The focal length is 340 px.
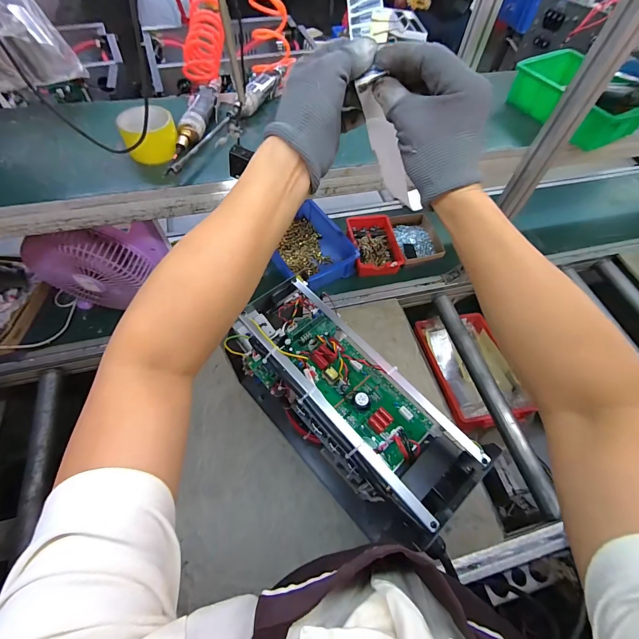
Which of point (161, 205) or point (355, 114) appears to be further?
point (161, 205)

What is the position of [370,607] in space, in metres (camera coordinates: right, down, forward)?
(0.036, 0.207, 0.242)

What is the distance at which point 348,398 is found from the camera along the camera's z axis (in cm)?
53.9

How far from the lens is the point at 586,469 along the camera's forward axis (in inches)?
9.14

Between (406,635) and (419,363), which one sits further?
(419,363)

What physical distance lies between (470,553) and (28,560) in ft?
2.441

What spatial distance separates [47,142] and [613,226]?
1628 millimetres

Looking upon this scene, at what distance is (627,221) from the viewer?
1204mm

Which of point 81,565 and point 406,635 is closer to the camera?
point 81,565

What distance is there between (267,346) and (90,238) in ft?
1.408

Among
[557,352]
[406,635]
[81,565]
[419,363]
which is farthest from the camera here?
[419,363]

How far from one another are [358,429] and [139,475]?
369 mm

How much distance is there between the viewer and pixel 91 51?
3.583 feet

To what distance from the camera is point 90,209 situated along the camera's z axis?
553 mm

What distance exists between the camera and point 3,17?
567 mm

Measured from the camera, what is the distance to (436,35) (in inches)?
80.35

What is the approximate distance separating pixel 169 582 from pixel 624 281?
1.380m

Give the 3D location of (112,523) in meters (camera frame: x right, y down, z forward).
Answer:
(-0.116, 0.114, 0.189)

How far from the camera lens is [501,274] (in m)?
0.275

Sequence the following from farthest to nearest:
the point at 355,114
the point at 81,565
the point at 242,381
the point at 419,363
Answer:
the point at 419,363
the point at 242,381
the point at 355,114
the point at 81,565

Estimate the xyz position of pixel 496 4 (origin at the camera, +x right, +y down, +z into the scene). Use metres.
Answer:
(0.379, -0.673, 0.723)

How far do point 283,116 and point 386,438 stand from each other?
43.6 centimetres

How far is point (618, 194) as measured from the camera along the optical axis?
4.354 ft
